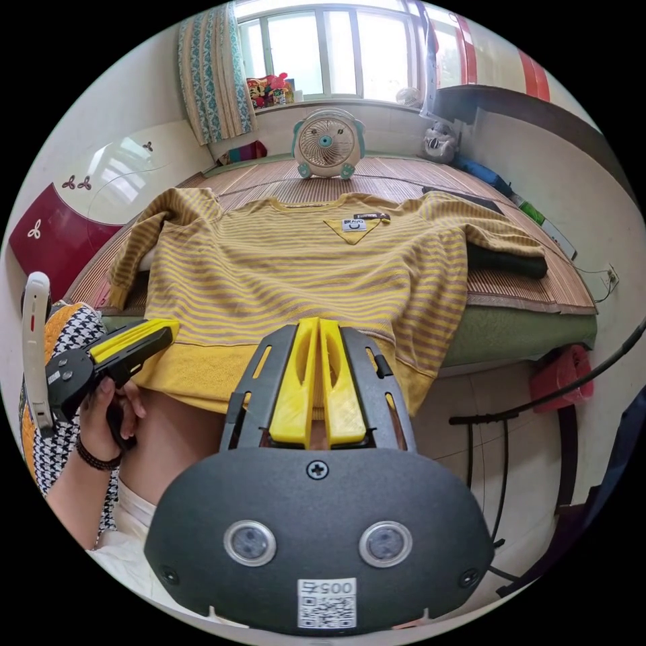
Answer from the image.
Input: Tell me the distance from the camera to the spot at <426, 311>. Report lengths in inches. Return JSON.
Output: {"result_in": 12.2}
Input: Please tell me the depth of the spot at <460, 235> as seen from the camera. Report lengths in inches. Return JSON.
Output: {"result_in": 12.4}
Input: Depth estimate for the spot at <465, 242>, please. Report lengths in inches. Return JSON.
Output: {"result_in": 13.4}
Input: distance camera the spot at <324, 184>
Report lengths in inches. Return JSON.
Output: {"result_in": 27.5}
